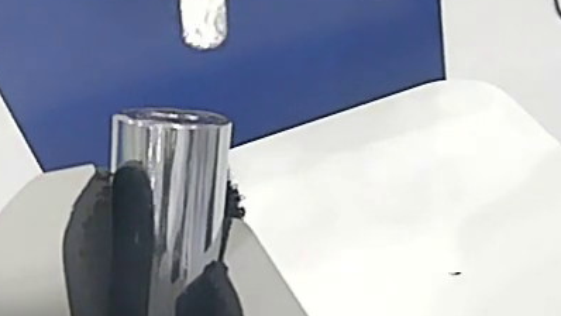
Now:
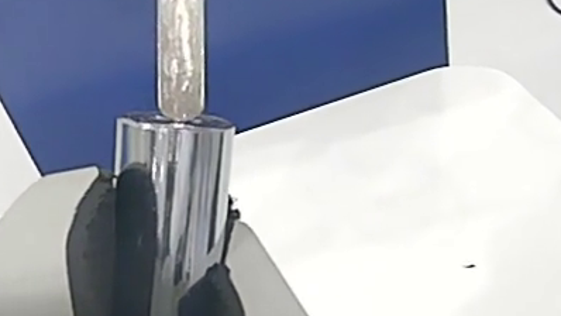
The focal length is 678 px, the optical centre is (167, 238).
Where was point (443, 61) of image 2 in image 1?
[438, 75]
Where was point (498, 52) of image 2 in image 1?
[504, 63]
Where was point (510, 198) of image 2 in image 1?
[498, 208]
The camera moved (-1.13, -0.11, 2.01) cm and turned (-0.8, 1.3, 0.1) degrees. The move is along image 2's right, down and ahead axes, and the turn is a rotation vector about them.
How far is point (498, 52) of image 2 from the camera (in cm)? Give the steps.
Match in image 1: (504, 63)
Lens distortion: too large to triangulate
Depth ≈ 158.2 cm
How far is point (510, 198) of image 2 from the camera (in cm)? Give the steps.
Match in image 1: (498, 208)
Lens distortion: too large to triangulate
Depth ≈ 43.1 cm
